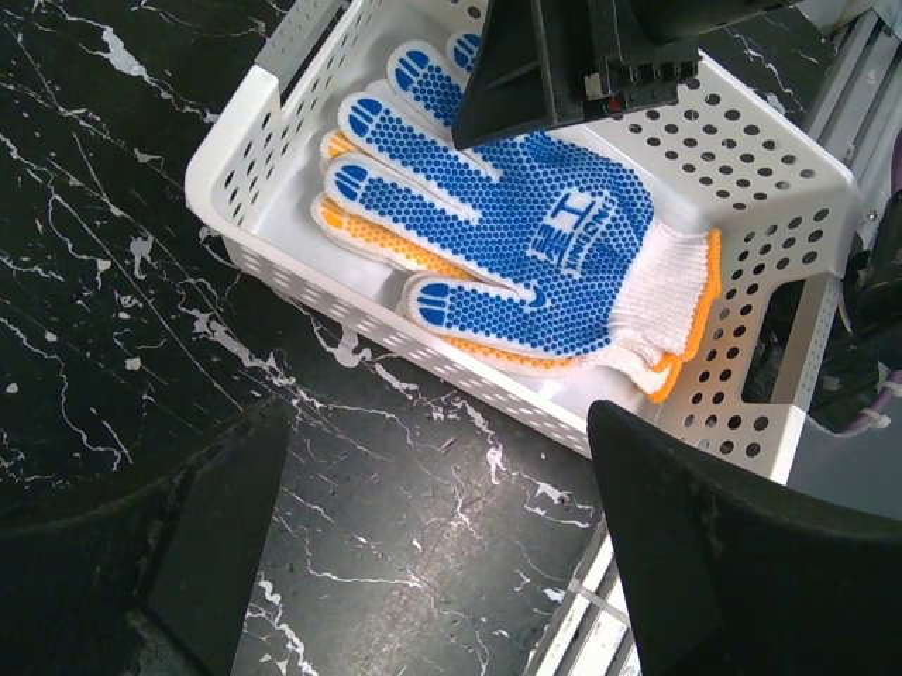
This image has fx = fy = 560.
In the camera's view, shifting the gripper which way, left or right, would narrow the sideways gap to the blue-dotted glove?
Right.
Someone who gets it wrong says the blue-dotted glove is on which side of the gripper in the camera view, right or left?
Left.
